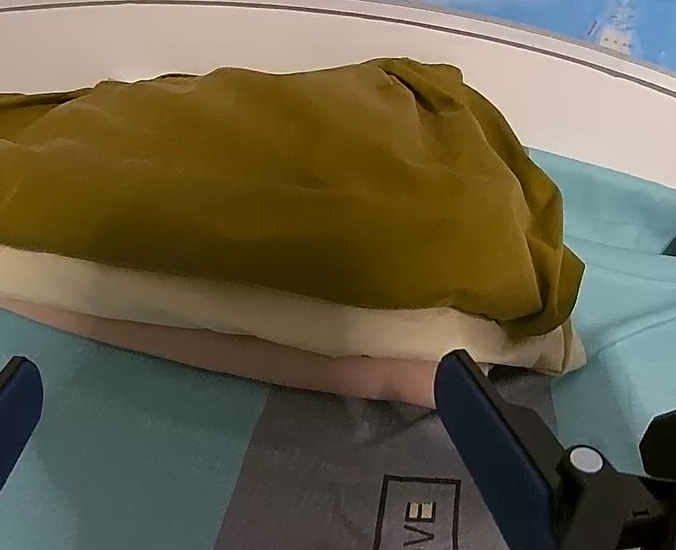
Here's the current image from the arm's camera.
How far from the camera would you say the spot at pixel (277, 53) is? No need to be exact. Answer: 42 cm
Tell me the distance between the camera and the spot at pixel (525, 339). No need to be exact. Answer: 25 cm
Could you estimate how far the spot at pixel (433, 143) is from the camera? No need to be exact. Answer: 26 cm
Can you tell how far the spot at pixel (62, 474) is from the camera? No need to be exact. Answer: 19 cm
